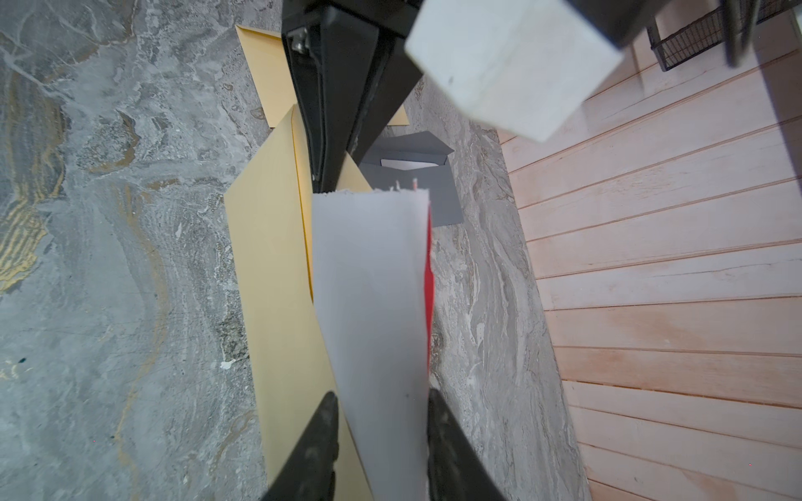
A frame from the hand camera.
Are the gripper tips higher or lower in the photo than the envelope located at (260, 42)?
Lower.

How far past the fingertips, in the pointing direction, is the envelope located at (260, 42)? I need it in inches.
Around 12.2 inches.

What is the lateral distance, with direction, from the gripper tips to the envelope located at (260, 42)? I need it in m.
0.142 meters to the left.

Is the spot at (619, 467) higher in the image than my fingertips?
No.

